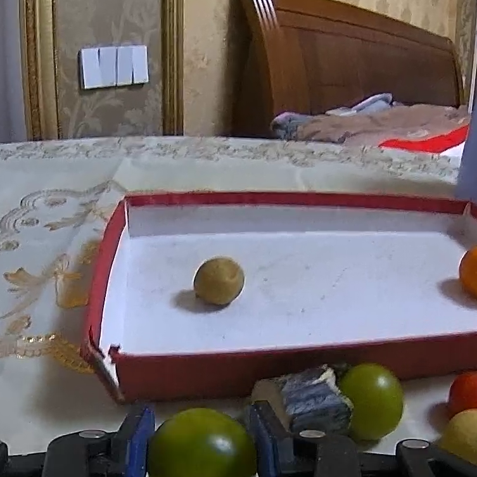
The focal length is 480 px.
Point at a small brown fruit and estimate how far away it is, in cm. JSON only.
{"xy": [219, 282], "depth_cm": 28.1}
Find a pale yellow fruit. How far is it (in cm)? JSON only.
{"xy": [469, 436], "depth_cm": 17.7}
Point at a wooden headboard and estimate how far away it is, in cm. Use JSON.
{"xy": [333, 61], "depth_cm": 138.7}
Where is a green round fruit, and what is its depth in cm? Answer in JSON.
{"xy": [203, 469], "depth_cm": 12.3}
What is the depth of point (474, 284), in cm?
29.6
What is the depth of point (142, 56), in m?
0.987
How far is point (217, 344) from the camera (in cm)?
26.1
